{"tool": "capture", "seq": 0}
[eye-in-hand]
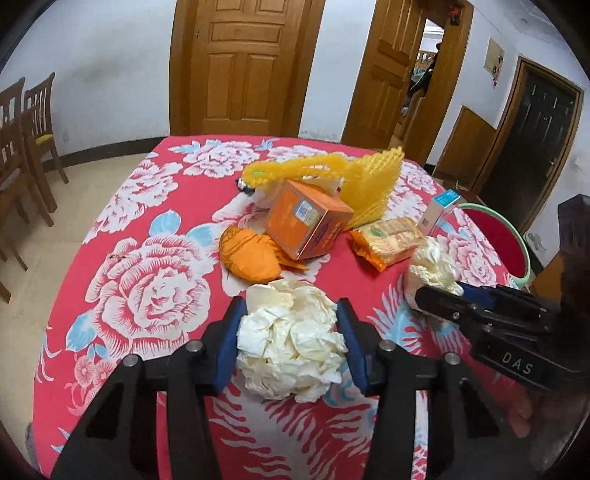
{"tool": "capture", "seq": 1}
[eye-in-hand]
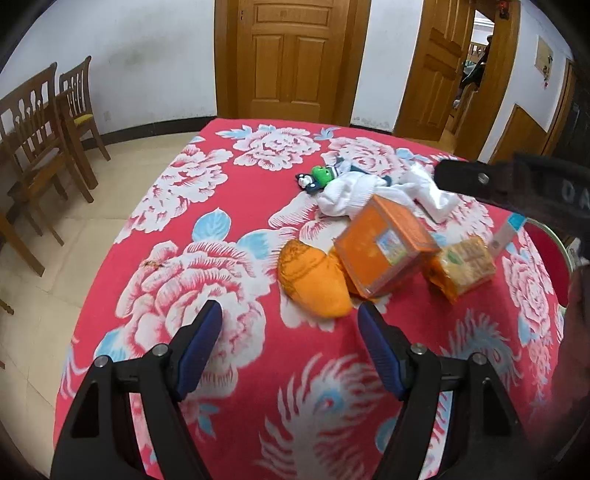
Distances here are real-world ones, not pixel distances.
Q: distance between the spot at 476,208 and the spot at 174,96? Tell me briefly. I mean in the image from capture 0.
Somewhere around 174.8 centimeters.
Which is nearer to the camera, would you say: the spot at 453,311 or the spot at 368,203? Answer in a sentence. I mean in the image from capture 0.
I'd say the spot at 453,311.
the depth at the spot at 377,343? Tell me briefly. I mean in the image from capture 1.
Approximately 8.8 centimeters.
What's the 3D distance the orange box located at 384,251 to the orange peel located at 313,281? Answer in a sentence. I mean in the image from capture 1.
I get 4.2 centimeters.
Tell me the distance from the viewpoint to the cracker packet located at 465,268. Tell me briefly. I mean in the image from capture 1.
14.0 centimeters from the camera.
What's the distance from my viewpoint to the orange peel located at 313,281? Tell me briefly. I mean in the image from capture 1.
Close to 12.6 centimeters.
